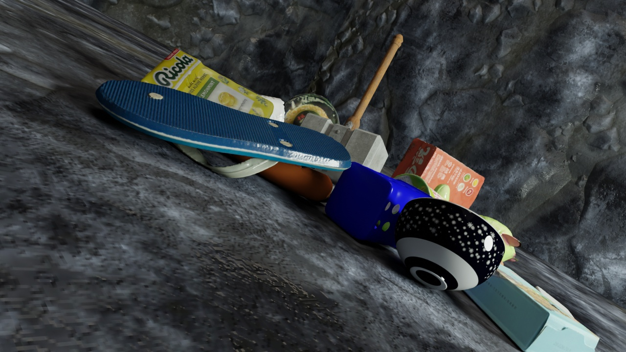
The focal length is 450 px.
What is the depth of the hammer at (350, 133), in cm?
86.9
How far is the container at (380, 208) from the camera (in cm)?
58.6
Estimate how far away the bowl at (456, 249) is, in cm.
50.0
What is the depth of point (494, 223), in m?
0.849
